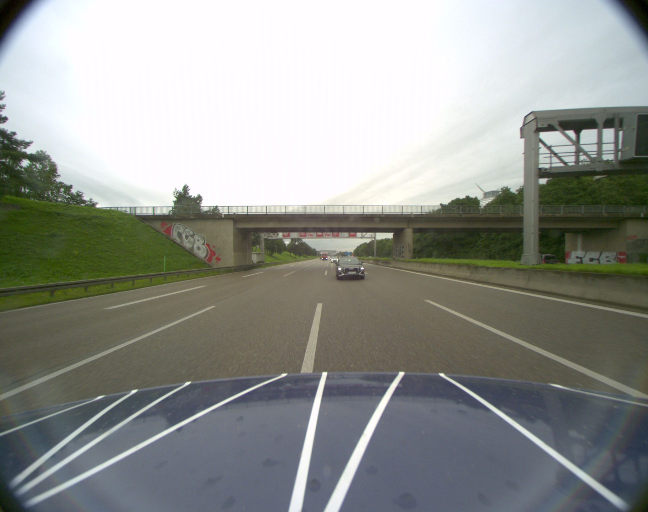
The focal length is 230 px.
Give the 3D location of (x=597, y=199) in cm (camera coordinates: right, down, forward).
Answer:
(4128, -892, 3457)

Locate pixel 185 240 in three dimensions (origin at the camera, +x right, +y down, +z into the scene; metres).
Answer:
(-17.57, -2.22, 28.61)

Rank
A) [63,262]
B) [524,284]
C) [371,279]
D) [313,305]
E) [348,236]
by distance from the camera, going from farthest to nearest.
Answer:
[348,236] > [63,262] > [371,279] > [524,284] > [313,305]

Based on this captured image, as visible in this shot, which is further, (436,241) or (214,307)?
(436,241)

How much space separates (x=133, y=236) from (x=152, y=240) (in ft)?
5.29

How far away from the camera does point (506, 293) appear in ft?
28.9

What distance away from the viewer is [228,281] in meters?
17.1

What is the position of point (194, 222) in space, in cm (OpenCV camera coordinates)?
(-1790, -489, 3105)

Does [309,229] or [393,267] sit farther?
[309,229]

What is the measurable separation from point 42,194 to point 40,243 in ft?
120

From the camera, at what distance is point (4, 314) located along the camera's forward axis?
25.9 ft

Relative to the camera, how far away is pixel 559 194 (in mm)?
37145

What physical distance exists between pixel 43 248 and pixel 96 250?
2.87m

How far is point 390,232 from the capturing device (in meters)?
33.7

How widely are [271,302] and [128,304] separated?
5.86 m

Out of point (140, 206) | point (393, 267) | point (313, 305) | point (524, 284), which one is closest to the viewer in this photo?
point (313, 305)

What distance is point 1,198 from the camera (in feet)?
55.9

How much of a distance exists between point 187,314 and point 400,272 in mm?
16520

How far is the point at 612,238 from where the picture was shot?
94.0 ft

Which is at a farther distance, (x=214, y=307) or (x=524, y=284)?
(x=524, y=284)

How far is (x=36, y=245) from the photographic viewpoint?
56.7 ft

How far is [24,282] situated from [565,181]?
64.7m

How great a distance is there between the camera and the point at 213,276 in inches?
862
